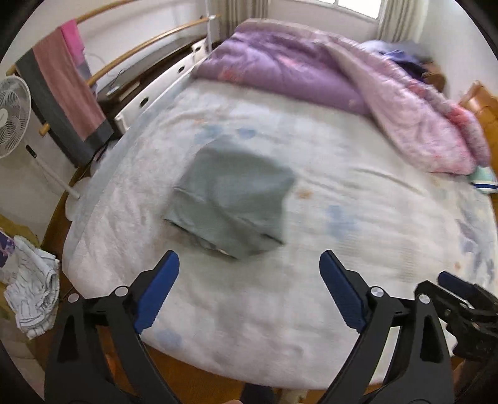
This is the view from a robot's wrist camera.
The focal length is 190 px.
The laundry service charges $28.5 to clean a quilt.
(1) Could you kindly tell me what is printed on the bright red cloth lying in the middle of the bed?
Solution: The cloth in the middle of the bed is actually grey-green rather than bright red, and it looks plain with no visible print.
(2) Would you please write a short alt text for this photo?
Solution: A gripper with blue-padded jaws faces a bed with a grey-green cloth in the middle and a purple and pink quilt at the far end.
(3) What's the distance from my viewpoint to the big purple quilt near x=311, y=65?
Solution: about 25 inches
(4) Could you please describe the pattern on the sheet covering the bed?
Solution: The sheet is whitish with faint, scattered blue and tan floral-looking motifs.
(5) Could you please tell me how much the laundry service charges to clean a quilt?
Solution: The laundry service charges $28.5 to clean a quilt.
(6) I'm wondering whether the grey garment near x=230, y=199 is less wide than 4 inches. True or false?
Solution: false
